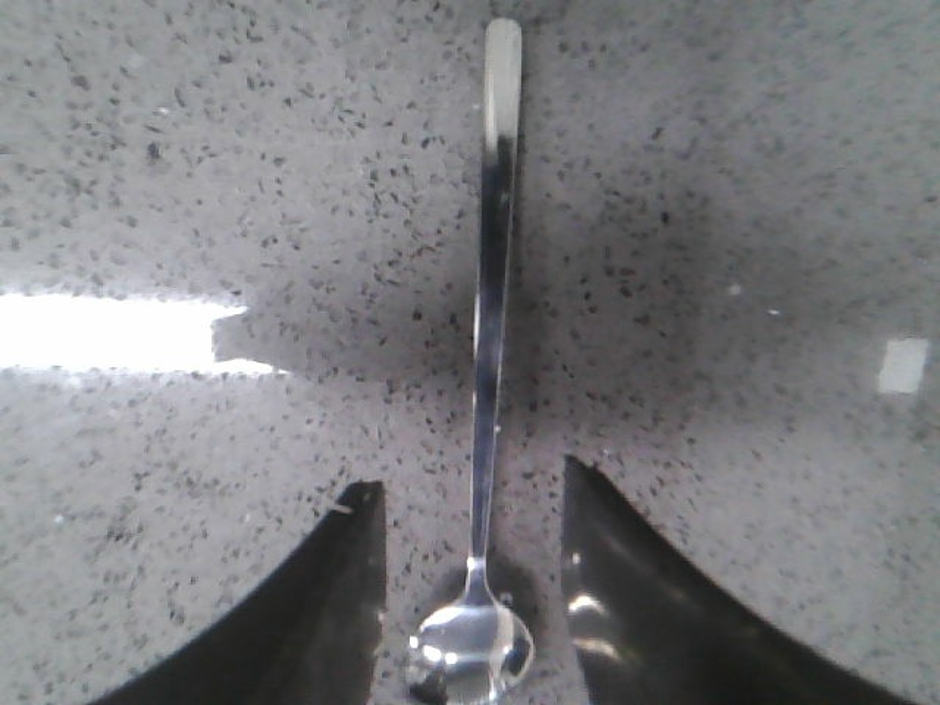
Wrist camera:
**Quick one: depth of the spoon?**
20.3cm

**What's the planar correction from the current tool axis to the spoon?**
left by 0.2cm; down by 8.3cm

